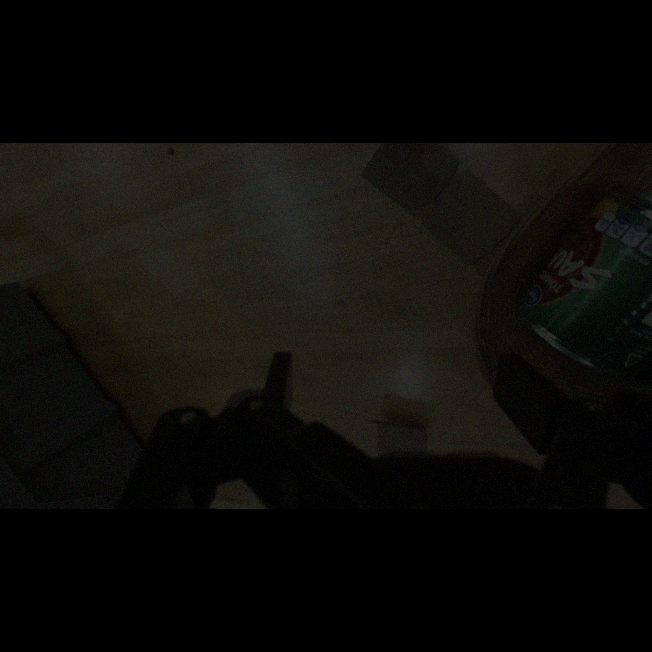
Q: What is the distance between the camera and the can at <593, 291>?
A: 175 millimetres
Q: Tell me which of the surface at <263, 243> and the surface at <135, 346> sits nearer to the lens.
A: the surface at <263, 243>
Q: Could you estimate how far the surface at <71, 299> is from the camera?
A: 485 millimetres
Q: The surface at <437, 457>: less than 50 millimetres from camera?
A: no
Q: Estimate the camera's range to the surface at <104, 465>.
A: 488 millimetres
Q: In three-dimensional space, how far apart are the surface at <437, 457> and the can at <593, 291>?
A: 135 millimetres
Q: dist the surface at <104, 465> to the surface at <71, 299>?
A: 220 millimetres
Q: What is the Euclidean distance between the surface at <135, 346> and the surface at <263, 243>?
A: 248 millimetres
